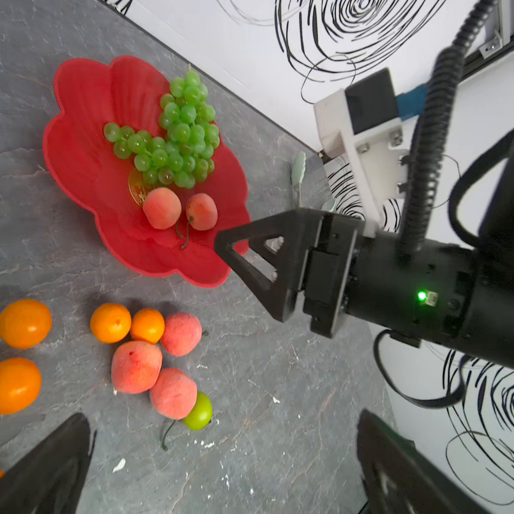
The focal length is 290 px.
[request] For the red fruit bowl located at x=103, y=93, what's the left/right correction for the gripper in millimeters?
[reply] 126 millimeters left
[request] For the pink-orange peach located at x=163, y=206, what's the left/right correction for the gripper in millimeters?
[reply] 65 millimeters left
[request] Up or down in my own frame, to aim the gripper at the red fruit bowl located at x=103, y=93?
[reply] up
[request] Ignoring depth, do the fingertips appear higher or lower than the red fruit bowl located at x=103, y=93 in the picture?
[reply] lower
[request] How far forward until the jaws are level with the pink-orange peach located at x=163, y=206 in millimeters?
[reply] 236 millimeters
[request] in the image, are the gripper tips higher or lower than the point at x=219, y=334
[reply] lower
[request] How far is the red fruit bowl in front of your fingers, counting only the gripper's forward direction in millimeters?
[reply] 280 millimeters
